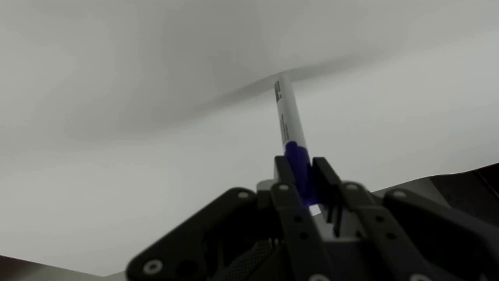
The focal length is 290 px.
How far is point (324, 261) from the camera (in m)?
0.076
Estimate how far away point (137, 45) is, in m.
0.207
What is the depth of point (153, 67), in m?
0.224
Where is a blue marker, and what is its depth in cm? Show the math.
Location: (291, 130)
Edge pixels: (282, 141), (304, 137)
Apparent size = sqrt((304 - 282)^2 + (141 - 137)^2) = 22 px
True size: about 1.4 cm
Distance = focal length * true size / apparent size = 290 * 1.4 / 22 = 18.5 cm
